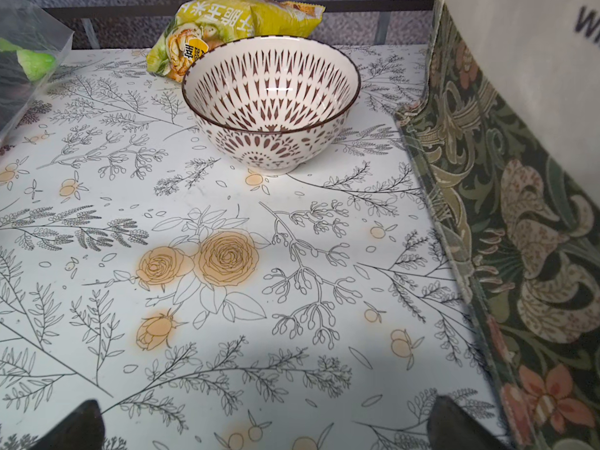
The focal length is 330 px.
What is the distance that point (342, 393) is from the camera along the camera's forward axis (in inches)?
6.16

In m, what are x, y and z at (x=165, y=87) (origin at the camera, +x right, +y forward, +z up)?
(-0.136, 0.318, 0.130)

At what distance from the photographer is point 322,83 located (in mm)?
246

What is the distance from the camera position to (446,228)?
214 mm

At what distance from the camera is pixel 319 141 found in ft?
0.725

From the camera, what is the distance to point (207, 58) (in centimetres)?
23.6

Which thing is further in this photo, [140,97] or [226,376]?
[140,97]

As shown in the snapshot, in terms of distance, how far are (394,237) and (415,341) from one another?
6.2 cm

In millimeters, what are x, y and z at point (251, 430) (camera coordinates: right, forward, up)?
(-22, 144, -86)

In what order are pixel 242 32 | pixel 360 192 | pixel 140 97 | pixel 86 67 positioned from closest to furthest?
1. pixel 360 192
2. pixel 242 32
3. pixel 140 97
4. pixel 86 67

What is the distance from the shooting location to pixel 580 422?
0.140 meters

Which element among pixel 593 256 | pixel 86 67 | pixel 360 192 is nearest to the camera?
pixel 593 256

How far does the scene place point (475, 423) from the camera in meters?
0.086

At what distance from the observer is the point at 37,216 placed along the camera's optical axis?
21.0cm

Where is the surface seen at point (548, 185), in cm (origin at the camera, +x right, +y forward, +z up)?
(10.0, 14.6, 1.5)

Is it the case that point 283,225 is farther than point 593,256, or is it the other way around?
point 283,225

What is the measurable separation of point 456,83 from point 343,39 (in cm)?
25.4

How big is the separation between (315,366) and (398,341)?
0.045 metres

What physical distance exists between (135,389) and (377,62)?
1.143ft

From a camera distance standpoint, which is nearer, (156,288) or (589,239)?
(589,239)

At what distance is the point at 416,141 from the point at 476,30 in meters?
0.087

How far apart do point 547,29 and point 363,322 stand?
13.8cm

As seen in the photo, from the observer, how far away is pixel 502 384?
15.9cm
